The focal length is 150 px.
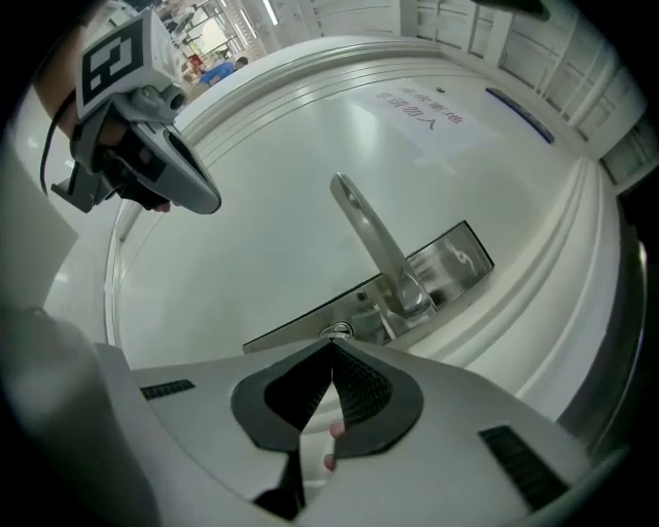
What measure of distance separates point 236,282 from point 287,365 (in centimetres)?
17.8

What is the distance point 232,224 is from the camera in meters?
0.230

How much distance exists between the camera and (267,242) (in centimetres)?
20.7

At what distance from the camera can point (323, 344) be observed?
0.098 metres

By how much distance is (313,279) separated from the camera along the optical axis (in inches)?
7.17

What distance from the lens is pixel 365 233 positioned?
0.382ft

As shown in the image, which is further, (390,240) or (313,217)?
(313,217)

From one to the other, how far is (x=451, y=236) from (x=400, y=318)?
11.5cm

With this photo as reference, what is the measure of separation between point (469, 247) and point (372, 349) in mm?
165

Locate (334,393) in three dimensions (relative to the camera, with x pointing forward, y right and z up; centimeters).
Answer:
(13.2, 0.3, -13.5)

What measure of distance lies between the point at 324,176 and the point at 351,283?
0.528 feet

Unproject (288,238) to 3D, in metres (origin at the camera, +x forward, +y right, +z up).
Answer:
(0.202, -0.057, 0.033)

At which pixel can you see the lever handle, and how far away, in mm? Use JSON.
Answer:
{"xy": [369, 240], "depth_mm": 115}

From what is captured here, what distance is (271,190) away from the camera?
0.228 meters

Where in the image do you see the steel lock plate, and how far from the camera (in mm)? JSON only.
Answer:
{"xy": [454, 264], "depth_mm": 147}

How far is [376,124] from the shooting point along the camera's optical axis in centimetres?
22.2

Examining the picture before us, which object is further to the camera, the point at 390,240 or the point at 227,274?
the point at 227,274

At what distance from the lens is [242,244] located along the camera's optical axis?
21.6 cm

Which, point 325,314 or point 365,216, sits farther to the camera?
point 325,314
